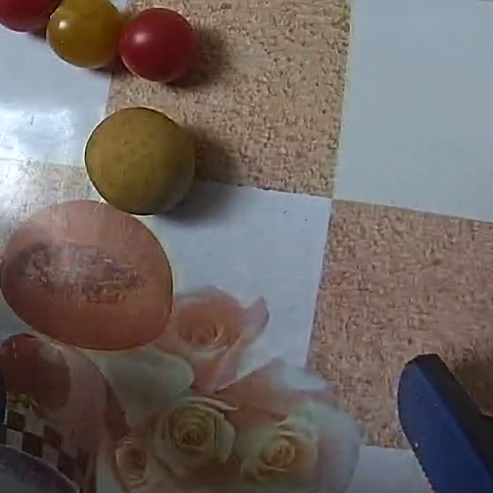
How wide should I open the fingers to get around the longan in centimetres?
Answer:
approx. 2.8 cm
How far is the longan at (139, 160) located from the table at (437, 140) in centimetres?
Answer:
approx. 7.8 cm
